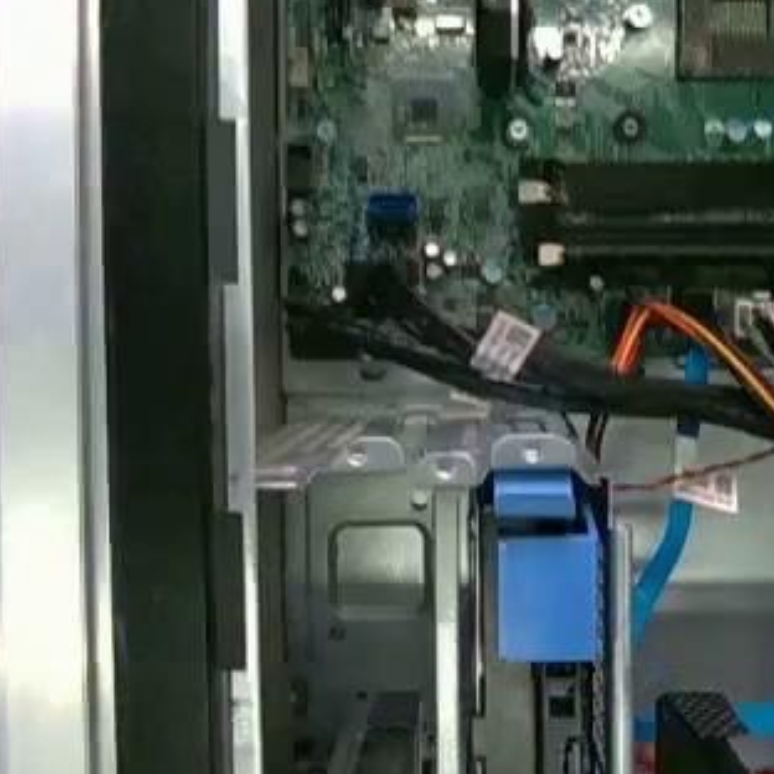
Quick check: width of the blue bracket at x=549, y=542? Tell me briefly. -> roughly 21 millimeters
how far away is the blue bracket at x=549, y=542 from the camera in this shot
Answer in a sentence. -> That's 207 millimeters.
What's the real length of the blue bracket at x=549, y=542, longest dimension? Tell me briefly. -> Roughly 41 millimeters at its longest.
